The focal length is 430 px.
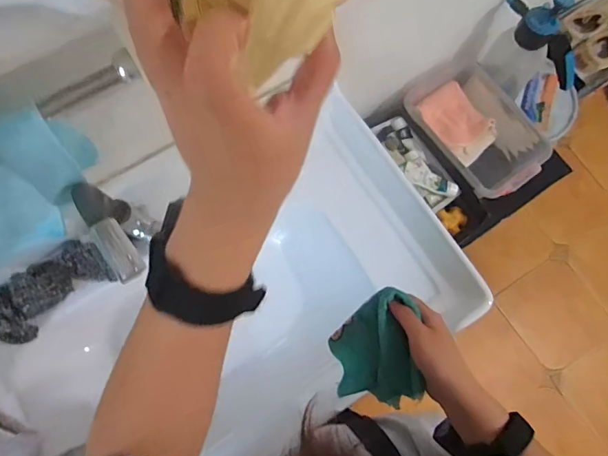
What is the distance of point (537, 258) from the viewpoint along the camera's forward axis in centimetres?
140.1

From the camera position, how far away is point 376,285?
686 mm

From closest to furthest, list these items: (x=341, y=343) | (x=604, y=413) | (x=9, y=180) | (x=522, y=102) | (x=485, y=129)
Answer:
1. (x=9, y=180)
2. (x=341, y=343)
3. (x=485, y=129)
4. (x=522, y=102)
5. (x=604, y=413)

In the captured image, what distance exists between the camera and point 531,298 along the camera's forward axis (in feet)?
4.61

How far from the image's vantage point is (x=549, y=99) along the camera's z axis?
1128 mm

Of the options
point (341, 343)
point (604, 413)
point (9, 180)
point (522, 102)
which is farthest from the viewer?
point (604, 413)

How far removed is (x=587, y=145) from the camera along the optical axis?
4.669 feet

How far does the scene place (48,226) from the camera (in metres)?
0.47

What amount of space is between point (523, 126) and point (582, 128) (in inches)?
24.92

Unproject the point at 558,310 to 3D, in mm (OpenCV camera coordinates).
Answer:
(826, 267, 1369)

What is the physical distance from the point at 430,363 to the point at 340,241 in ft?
1.00

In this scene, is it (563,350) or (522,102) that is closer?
(522,102)

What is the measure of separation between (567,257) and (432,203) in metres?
0.71

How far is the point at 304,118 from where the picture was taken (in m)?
0.21

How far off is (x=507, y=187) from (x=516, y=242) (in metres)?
0.53

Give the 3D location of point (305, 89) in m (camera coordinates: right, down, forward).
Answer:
(0.001, -0.067, 0.205)

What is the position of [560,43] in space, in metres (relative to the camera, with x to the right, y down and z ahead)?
(0.525, -0.379, 0.868)

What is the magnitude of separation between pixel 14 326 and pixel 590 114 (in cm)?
166.2

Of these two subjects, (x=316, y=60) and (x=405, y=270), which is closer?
(x=316, y=60)

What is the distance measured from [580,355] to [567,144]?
70.3cm

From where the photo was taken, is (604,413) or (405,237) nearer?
(405,237)

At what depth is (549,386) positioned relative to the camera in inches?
48.26

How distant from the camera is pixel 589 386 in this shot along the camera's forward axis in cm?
131.5
